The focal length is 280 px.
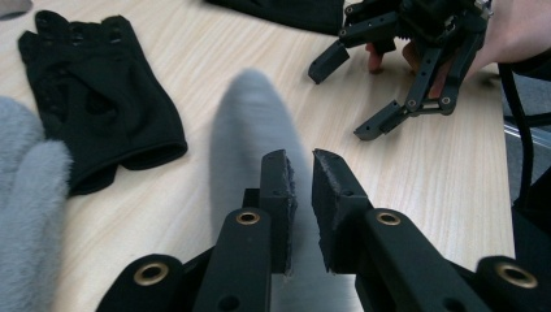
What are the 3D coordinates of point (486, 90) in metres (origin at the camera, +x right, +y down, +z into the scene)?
(0.230, -0.072, 0.305)

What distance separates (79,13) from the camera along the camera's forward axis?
0.301 meters

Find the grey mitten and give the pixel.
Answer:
(251, 122)

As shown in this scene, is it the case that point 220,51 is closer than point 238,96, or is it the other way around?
point 238,96

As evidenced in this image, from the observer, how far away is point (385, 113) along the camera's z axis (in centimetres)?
22.1

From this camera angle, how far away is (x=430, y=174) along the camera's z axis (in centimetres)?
23.5

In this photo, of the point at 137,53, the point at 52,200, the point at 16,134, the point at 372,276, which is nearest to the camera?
the point at 372,276

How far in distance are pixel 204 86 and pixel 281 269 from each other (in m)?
0.218

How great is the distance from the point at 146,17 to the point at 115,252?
0.257m

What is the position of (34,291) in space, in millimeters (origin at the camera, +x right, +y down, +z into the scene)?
(-124, 70, 144)

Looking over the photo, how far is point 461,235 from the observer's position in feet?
0.679

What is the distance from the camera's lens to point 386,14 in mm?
238

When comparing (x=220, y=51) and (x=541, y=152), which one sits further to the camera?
(x=541, y=152)

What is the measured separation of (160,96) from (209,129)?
47mm

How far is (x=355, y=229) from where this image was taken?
0.078 m

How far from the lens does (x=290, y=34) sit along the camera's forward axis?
0.322 m

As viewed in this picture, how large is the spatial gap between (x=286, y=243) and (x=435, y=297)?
0.132ft

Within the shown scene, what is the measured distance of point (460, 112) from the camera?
0.280m
